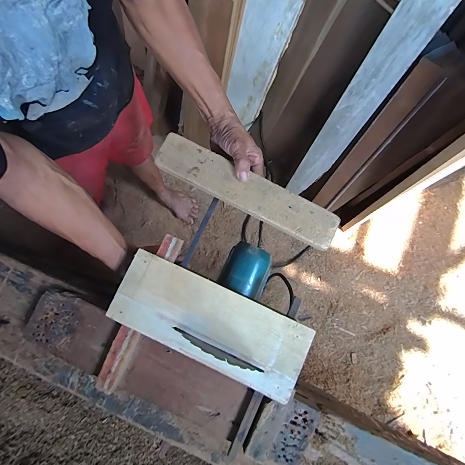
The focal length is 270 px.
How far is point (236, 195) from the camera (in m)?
0.46
